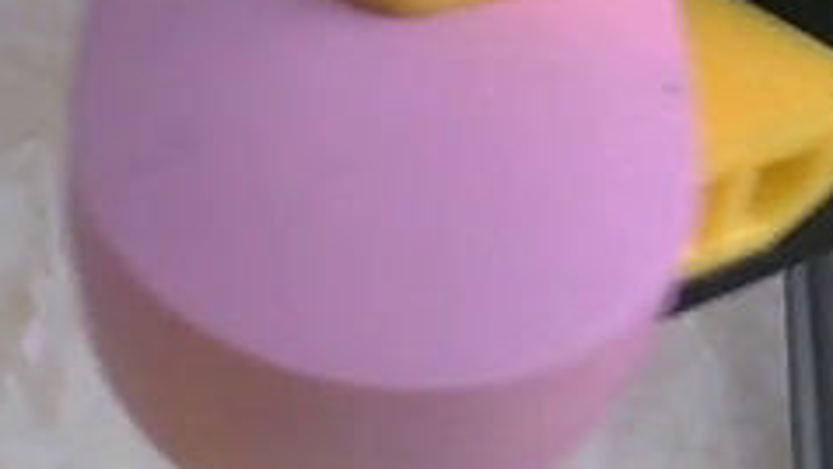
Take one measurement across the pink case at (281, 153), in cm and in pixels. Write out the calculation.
Physical span ≈ 4.0 cm
Endpoints: (78, 49), (648, 341)
Apparent span = √((648 − 78)² + (341 − 49)²) = 640 px
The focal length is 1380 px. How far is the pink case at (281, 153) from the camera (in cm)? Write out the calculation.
Depth = focal length × physical span / apparent span = 1380 × 4.0 / 640 = 8.6 cm
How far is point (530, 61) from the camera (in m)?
0.088
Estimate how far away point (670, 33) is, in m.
0.091
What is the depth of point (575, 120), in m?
0.086
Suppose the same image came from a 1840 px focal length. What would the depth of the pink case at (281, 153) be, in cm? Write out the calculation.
Depth = focal length × physical span / apparent span = 1840 × 4.0 / 640 = 11.5 cm
